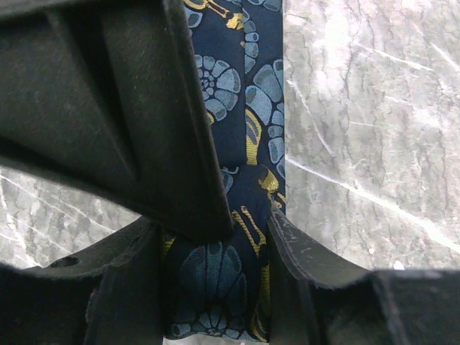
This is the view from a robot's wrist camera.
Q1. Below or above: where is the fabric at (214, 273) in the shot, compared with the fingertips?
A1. below

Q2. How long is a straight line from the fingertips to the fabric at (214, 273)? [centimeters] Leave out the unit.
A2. 4.2

